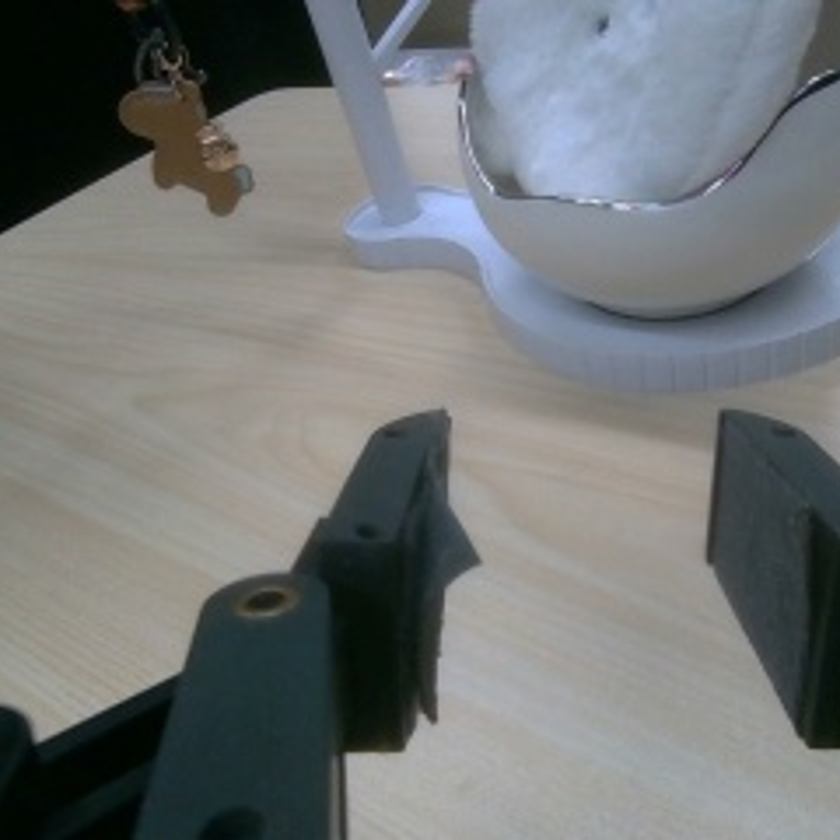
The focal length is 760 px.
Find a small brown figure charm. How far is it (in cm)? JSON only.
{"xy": [162, 110], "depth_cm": 30.4}
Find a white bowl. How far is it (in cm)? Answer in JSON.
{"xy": [666, 257], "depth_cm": 21.6}
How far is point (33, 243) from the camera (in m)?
0.484
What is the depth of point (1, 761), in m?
0.053
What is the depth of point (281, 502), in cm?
25.0
